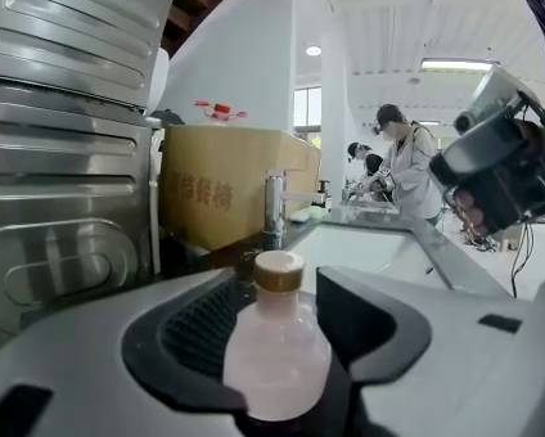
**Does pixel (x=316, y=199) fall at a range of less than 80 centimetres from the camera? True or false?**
true

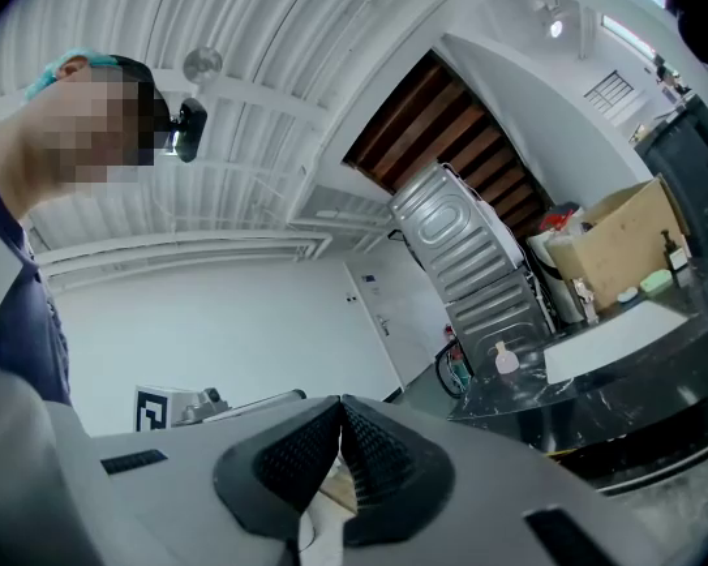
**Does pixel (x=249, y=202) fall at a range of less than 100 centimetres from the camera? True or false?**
false

